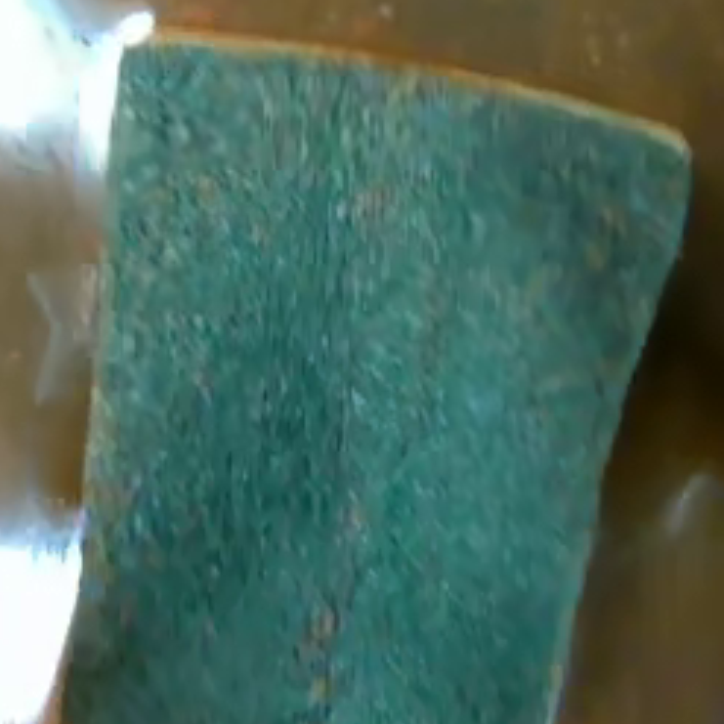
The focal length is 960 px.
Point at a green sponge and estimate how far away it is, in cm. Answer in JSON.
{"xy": [400, 227], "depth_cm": 9.0}
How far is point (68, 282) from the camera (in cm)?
11.5
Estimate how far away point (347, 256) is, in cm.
9.0
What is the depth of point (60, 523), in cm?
11.9
